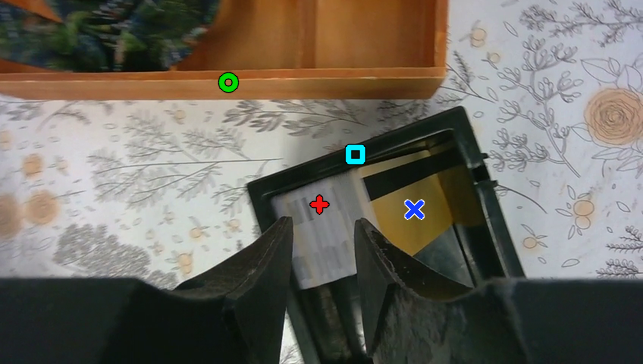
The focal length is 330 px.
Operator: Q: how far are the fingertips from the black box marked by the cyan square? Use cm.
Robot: The gap is 4.2 centimetres.
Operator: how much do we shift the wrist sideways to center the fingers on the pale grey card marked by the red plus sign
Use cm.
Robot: That's 0.2 centimetres left.
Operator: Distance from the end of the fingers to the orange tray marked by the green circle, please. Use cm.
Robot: Looks like 12.4 centimetres.
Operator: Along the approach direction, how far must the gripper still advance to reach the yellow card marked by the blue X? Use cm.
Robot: The yellow card marked by the blue X: 3.4 centimetres.
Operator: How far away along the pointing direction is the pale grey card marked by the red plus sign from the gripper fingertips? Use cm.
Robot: The pale grey card marked by the red plus sign: 2.2 centimetres.
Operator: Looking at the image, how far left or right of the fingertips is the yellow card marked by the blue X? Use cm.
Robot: Something like 5.5 centimetres right.
